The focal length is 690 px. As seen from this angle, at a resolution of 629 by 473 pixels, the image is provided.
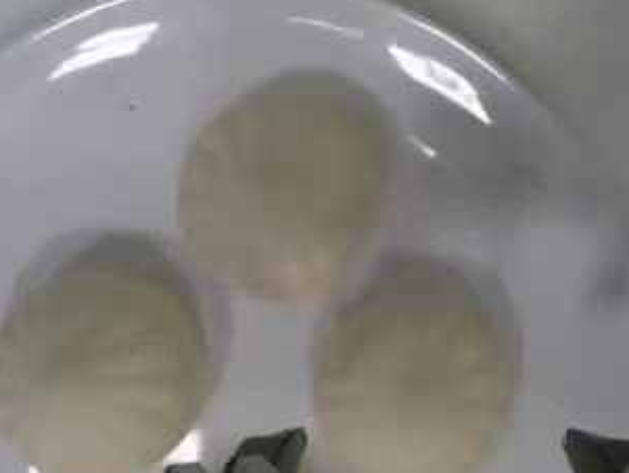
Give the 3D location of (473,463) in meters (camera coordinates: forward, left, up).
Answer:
(0.271, -0.065, -0.093)

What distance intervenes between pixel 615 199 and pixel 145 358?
0.647 feet

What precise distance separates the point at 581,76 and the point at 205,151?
0.157 meters

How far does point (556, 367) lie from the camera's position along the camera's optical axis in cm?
26.8

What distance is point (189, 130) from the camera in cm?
27.7

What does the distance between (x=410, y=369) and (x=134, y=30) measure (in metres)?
0.166

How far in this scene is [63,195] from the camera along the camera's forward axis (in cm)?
27.8

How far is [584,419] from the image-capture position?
266 mm

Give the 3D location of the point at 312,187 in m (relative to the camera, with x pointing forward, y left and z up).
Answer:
(0.276, 0.000, 0.019)

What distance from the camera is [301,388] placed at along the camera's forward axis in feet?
0.901

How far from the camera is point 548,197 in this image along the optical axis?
26.4cm

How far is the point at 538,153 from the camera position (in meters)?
0.262

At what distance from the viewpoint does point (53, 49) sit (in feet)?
0.880

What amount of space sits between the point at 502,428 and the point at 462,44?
0.501 feet

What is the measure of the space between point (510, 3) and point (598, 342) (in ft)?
0.474

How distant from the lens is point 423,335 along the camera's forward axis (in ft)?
0.894

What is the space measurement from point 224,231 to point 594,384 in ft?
0.532

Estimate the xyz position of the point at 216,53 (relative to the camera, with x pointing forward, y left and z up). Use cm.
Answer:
(27.1, 3.6, 6.9)
